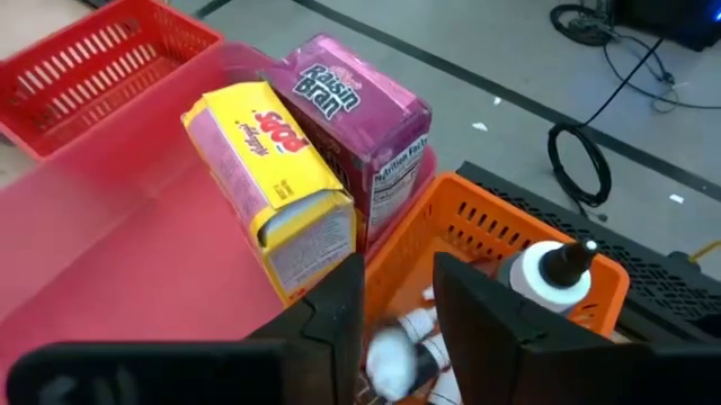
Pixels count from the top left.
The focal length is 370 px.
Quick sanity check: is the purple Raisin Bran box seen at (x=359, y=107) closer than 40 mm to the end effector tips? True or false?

False

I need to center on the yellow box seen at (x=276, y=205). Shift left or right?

Left

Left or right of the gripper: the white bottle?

Right

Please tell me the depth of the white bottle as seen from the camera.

Around 138 mm

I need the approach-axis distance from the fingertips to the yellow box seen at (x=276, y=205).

Around 16 mm

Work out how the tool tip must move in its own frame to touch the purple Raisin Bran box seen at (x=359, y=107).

Left 12 mm, then up 41 mm, then forward 57 mm

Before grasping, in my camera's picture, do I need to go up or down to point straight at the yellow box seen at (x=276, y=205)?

Up

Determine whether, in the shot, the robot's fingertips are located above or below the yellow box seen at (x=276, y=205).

Below

